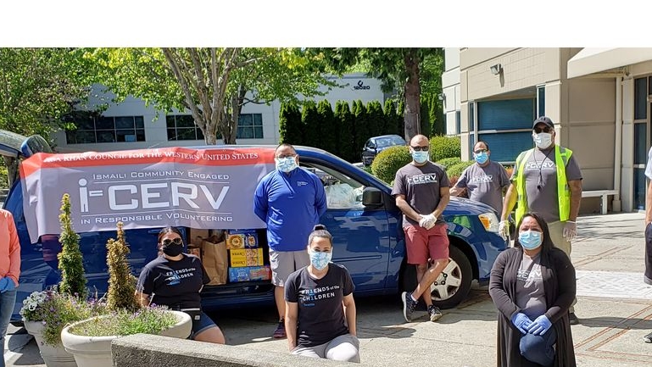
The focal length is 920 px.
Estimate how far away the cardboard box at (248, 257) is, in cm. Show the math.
Edge pixels: (229, 258), (263, 257)
Real size ≈ 34.5 cm
Size in the image = √((263 - 229)² + (258 - 257)²) = 34 px
Depth = focal length · real size / size in the image = 920 · 34.5 / 34 = 933.5 cm
